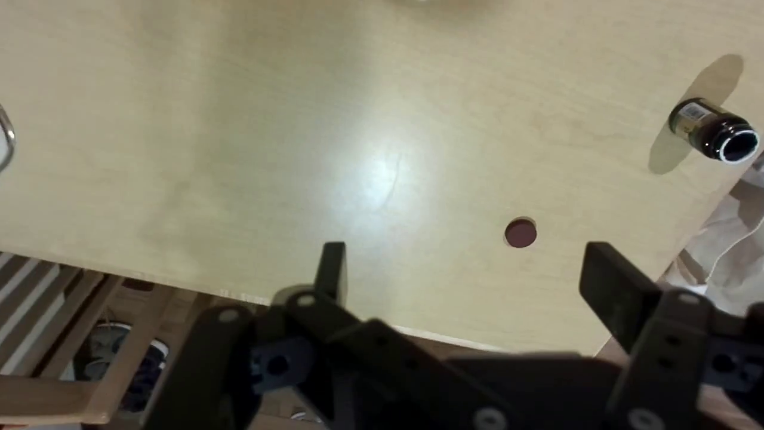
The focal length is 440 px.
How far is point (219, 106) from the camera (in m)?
0.499
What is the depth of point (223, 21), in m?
0.450
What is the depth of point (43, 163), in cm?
53.8
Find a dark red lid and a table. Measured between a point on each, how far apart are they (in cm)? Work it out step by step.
Dark red lid: at (520, 232), depth ≈ 58.5 cm
Table: at (256, 197), depth ≈ 56.5 cm
Difference across the image ≈ 34.9 cm
Depth difference = 58.5 - 56.5 = 2.0 cm
Straight-line distance = √(difference across the image² + depth difference²) = √(34.9² + 2.0²) = 35.0 cm
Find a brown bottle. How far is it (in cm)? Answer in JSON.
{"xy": [711, 128], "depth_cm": 44.4}
